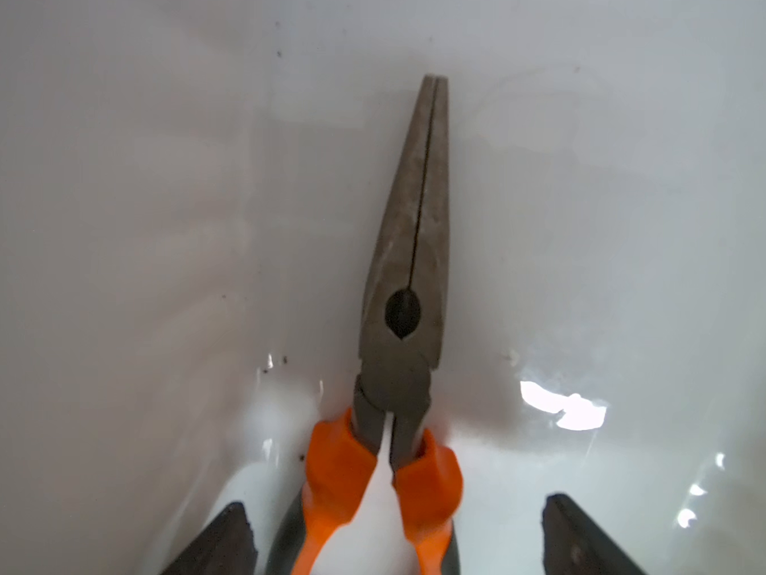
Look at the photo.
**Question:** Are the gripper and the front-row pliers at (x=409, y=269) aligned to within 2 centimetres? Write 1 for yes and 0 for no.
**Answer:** 0

